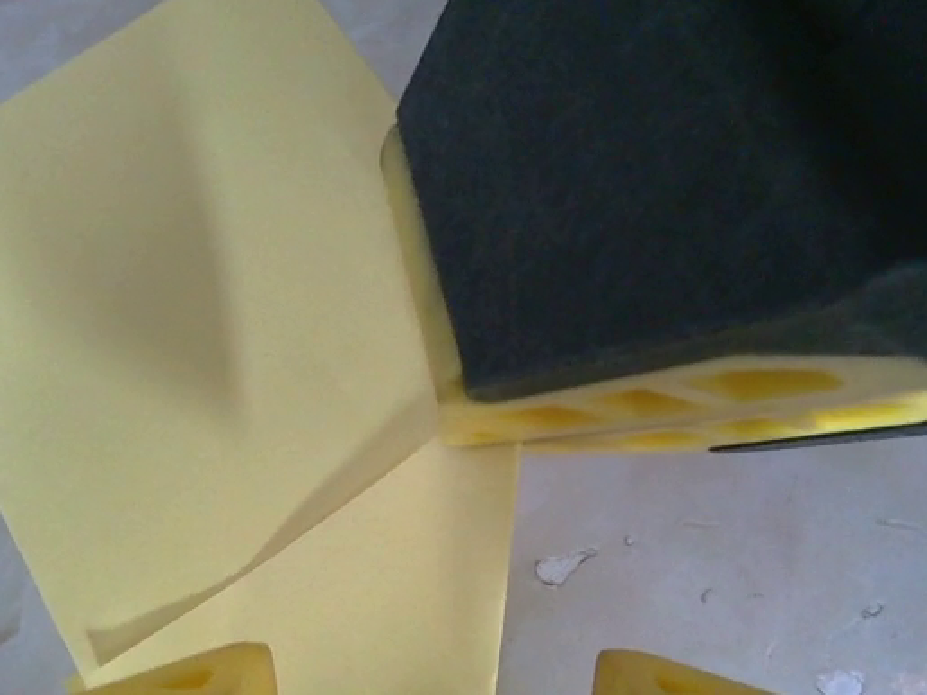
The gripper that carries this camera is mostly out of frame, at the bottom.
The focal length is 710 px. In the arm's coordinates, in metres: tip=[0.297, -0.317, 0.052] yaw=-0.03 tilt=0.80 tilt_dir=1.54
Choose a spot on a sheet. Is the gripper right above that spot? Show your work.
Sheet: pixel (175, 343)
Spot straight below the gripper: (435, 678)
Error right in the picture: about -0.048 m
Error up in the picture: about 0.057 m
Picture right, in the arm's axes = (cos(yaw), sin(yaw)) = (cos(-0.03), sin(-0.03)) = (1.000, -0.030)
Picture up, in the arm's axes = (-sin(yaw), cos(yaw)) = (0.030, 1.000)
Move = error right * picture right + error up * picture up = -0.048 * (1.000, -0.030) + 0.057 * (0.030, 1.000) = (-0.046, 0.058) m
New position = tip + move = (0.297, -0.317) + (-0.046, 0.058) = (0.251, -0.259) m
Length of the move = sqrt((-0.046)^2 + 0.058^2) = 0.074 m
Lined up (within 0.02 m)? 0.074 >= 0.02, so no
